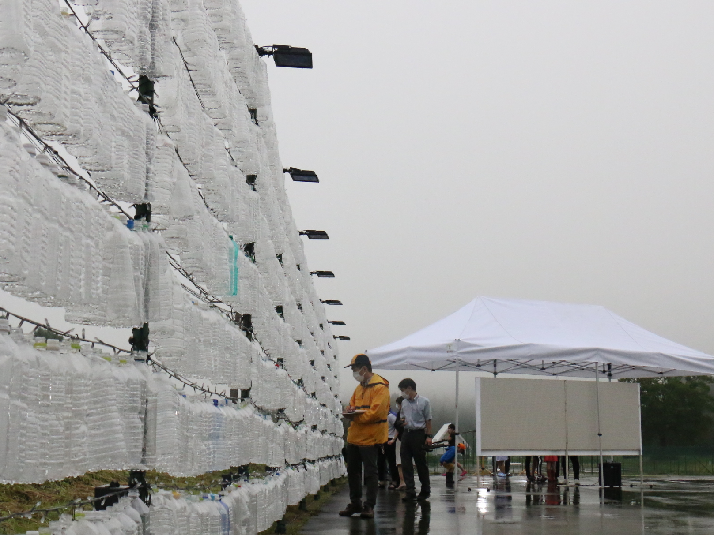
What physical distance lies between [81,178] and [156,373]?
3.46 feet

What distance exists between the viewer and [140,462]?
11.9 feet

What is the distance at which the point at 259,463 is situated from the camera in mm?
7141

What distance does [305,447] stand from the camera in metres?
11.6

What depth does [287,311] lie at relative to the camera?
11089 mm

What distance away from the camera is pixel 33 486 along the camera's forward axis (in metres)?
6.90

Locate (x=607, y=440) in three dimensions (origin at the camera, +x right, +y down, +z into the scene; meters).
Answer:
(4.60, 3.19, 18.70)

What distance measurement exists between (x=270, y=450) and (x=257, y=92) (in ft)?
9.49

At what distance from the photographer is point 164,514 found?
4117 millimetres

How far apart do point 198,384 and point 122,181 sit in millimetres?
2048

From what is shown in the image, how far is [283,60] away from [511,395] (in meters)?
10.5

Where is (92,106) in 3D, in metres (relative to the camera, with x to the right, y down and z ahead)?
(-0.85, -0.52, 3.16)

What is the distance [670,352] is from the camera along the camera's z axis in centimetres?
1842

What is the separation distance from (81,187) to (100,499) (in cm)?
119

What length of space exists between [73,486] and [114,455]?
4631 millimetres

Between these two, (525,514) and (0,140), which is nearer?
(0,140)

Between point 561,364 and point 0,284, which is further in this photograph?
point 561,364

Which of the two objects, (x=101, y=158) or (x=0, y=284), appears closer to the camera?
(x=0, y=284)

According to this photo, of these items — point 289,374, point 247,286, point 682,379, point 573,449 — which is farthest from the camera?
point 682,379

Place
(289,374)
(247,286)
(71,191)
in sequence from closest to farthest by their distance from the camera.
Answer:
1. (71,191)
2. (247,286)
3. (289,374)

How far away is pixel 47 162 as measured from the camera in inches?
114

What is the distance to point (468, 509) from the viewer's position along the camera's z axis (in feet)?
41.9

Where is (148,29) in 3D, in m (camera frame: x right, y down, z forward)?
(-0.85, -0.97, 4.04)
